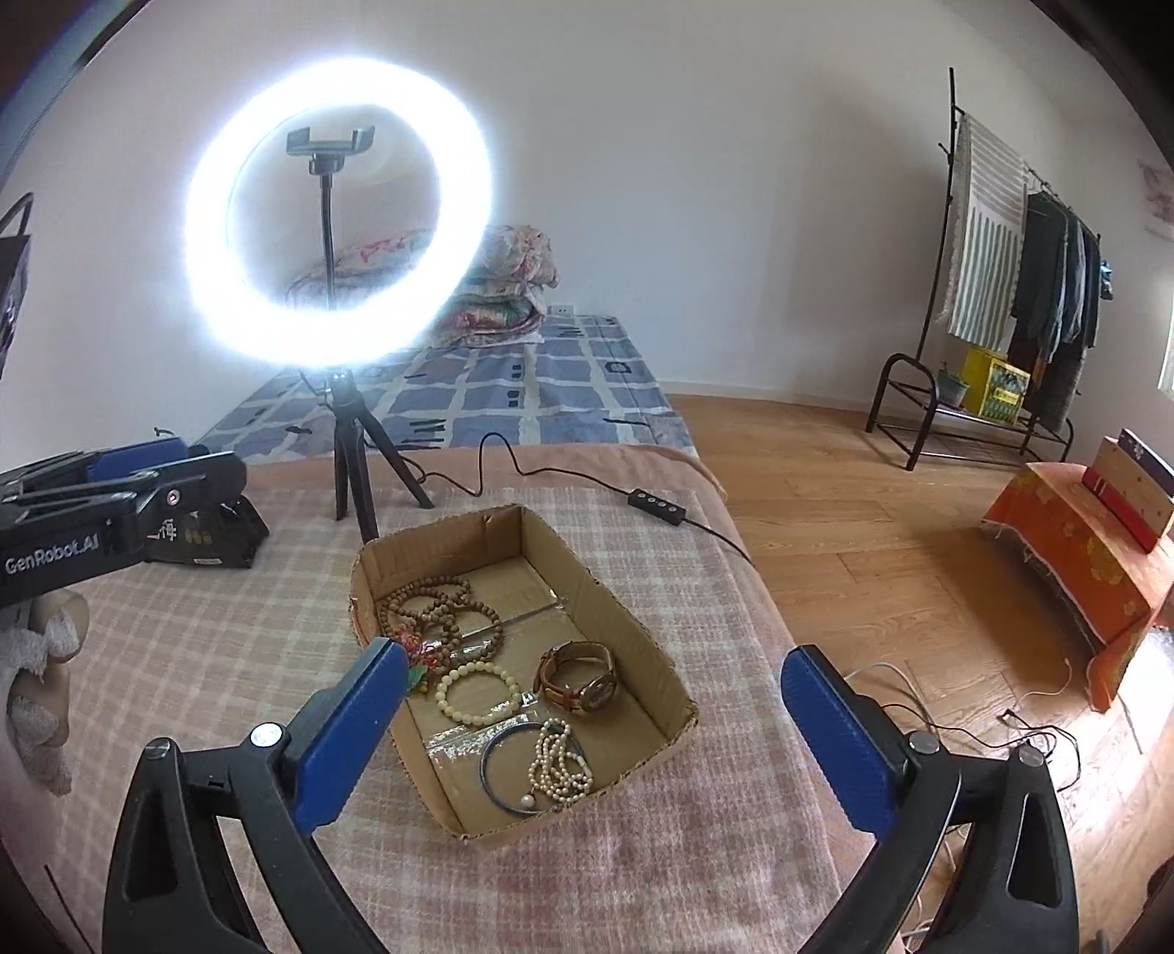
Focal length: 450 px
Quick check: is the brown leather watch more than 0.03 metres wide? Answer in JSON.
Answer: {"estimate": true}
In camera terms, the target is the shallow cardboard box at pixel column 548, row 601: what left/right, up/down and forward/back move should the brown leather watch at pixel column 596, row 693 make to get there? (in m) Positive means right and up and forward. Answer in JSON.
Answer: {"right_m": -0.042, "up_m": 0.051, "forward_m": 0.089}
